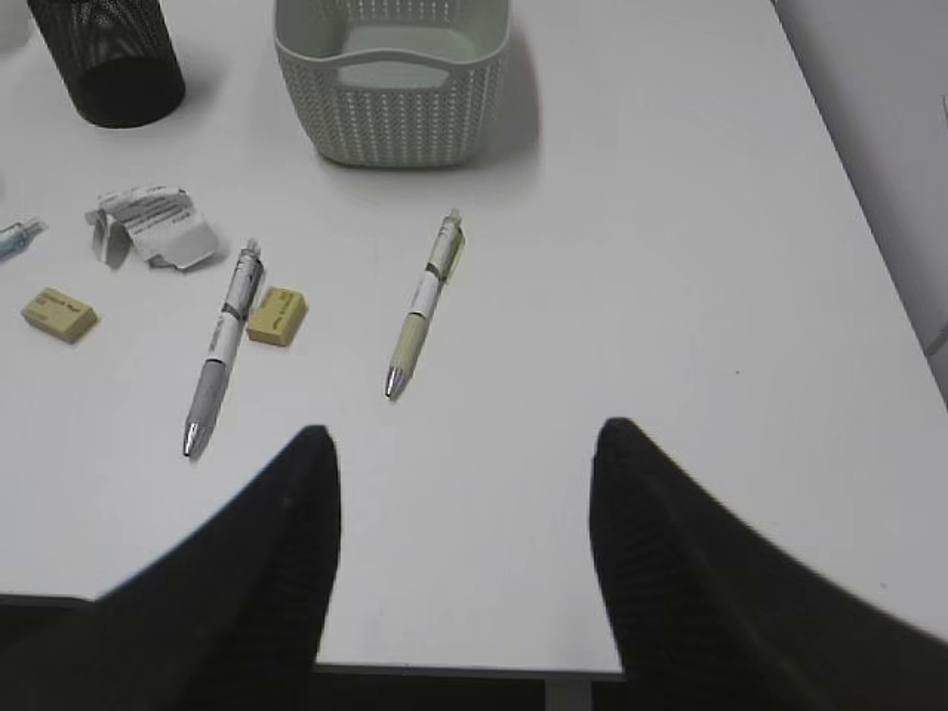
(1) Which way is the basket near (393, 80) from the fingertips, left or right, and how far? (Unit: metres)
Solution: 0.041 m left
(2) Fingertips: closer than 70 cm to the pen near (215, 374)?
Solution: Yes
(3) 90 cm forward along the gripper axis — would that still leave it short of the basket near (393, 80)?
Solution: No
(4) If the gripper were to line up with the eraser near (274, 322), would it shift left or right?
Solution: Left
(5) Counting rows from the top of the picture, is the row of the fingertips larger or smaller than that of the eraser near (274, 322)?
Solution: Larger
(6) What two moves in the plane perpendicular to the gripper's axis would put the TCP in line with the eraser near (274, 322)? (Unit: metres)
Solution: 0.103 m left, then 0.090 m down
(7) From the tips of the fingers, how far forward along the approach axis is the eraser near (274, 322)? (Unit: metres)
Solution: About 0.271 m
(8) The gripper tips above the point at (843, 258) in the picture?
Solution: No
